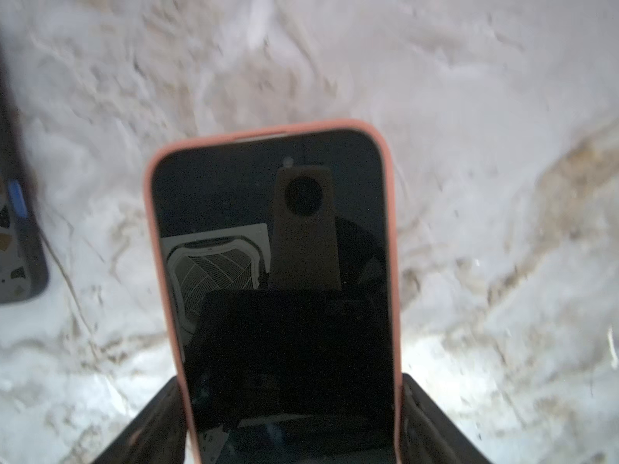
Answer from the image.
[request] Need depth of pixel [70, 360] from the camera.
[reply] 14.2 cm.
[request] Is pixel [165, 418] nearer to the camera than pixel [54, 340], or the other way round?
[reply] Pixel [165, 418].
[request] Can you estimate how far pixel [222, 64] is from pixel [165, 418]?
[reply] 13.6 cm.
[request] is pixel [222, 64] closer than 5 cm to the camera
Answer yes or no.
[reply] No.
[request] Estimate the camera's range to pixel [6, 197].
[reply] 12.9 cm.
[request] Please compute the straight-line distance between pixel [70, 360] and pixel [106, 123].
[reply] 12.8 cm.
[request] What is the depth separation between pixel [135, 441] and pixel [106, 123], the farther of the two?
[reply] 6.9 cm.
